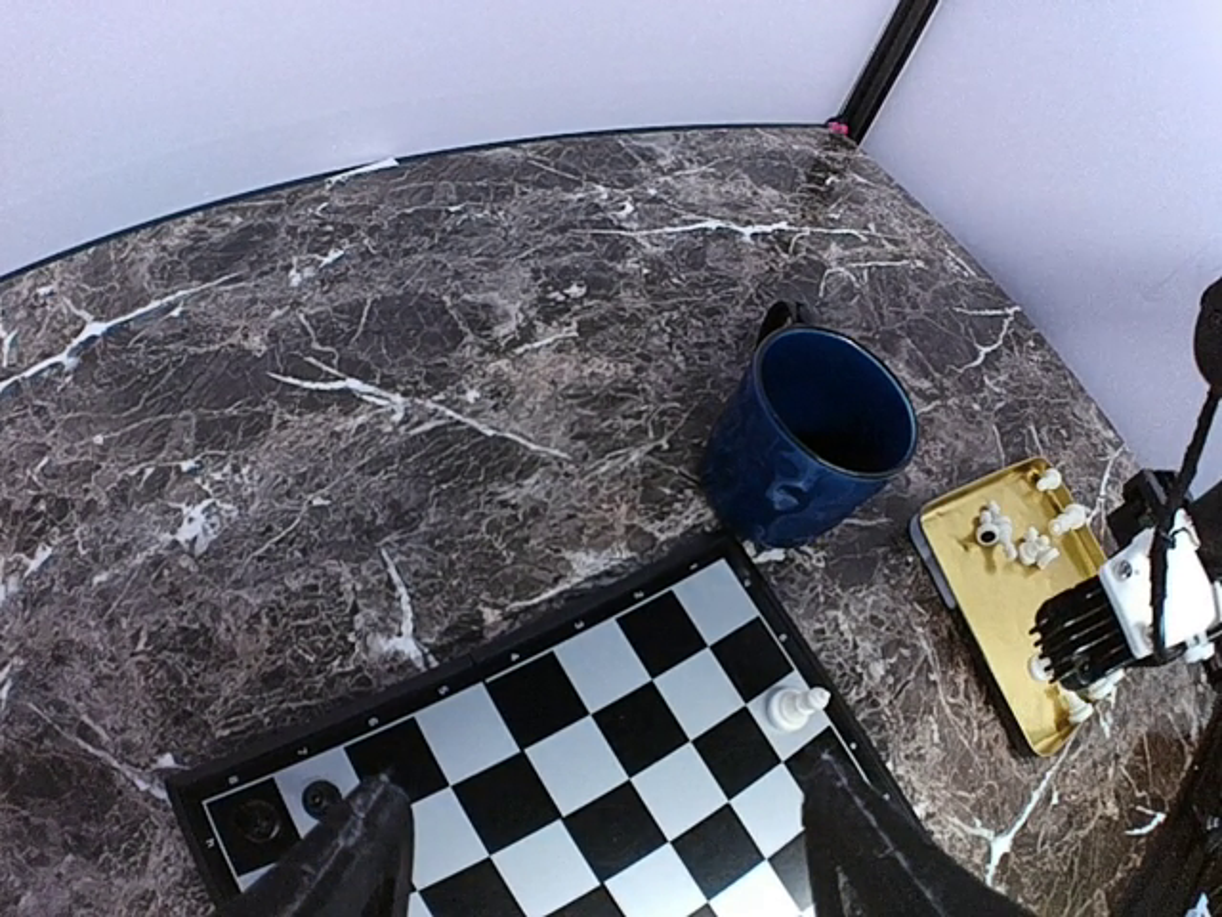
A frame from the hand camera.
- which farther the dark blue mug vs the chessboard: The dark blue mug
- shallower of the white pawn seen at [791, 705] and the gold tray: The white pawn
- line length the chessboard seen at [596, 765] to the gold tray seen at [999, 593]: 11.0 inches
- the dark blue mug seen at [837, 405] ↔ the white pawn seen at [791, 705] distance: 6.4 inches
- the dark blue mug long side: 4.6 inches
